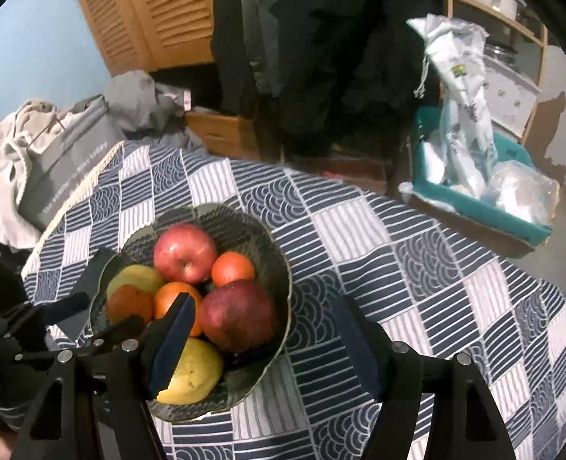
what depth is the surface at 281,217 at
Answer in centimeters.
30cm
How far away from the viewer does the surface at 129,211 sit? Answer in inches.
14in
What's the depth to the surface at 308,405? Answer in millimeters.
172mm
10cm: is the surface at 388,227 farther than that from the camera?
yes
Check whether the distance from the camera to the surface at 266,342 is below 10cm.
no
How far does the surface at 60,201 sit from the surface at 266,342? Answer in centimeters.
55cm
